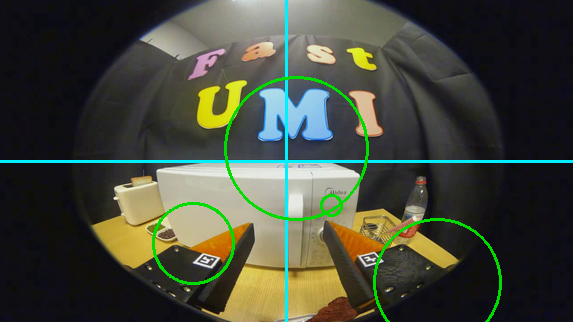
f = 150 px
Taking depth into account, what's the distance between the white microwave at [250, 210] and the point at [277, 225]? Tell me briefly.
Estimated: 5.0 cm.

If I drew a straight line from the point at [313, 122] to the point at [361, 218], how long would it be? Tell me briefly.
Looks like 49.7 cm.

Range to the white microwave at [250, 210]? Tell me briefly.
Its depth is about 21.1 cm.

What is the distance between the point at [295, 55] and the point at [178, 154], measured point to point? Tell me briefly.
Around 93.9 cm.

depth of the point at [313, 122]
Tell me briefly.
Looks like 63.3 cm.

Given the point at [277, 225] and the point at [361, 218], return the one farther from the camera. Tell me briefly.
Probably the point at [361, 218].

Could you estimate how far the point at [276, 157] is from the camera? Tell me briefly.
About 63.9 cm from the camera.

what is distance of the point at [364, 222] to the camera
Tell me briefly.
It's about 28.4 cm away.

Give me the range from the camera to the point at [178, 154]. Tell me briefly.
About 66.4 cm from the camera.

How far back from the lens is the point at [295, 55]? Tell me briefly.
It's about 66.4 cm away.

